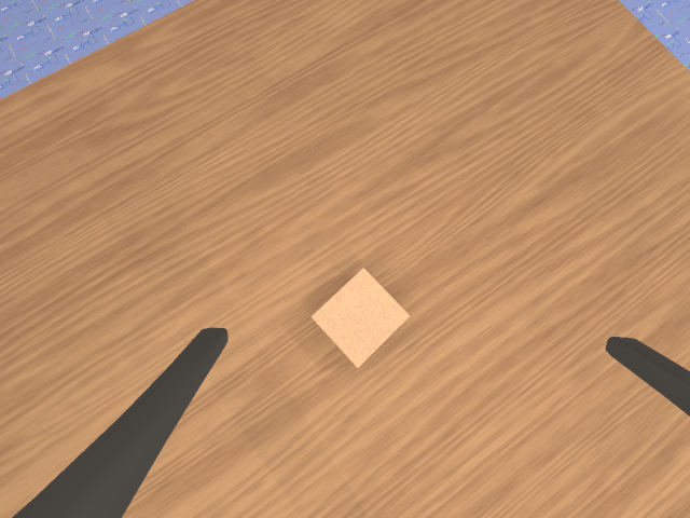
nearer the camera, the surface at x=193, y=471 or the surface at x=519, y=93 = The surface at x=193, y=471
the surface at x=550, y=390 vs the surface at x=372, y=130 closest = The surface at x=550, y=390
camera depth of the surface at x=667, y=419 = 37.0 cm
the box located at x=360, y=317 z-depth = 35.2 cm
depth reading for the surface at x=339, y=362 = 37.8 cm
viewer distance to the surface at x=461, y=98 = 44.8 cm
